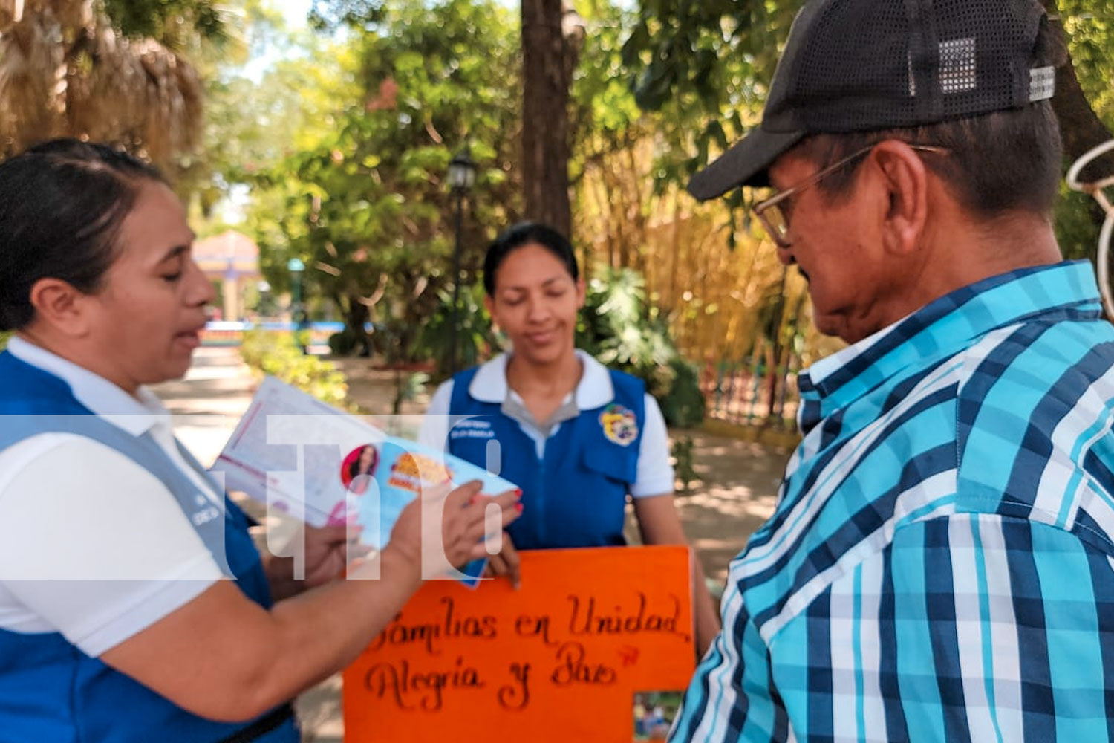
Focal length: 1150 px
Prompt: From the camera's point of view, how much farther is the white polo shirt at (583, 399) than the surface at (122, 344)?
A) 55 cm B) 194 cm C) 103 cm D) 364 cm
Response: A

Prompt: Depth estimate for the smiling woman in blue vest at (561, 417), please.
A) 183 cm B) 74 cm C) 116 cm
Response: A

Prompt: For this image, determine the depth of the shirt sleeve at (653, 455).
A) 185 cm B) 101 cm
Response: A

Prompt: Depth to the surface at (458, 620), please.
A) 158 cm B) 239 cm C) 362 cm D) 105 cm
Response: A

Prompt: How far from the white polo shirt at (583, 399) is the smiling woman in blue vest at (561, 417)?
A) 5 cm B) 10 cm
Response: A

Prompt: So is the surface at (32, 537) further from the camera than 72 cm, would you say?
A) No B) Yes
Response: B

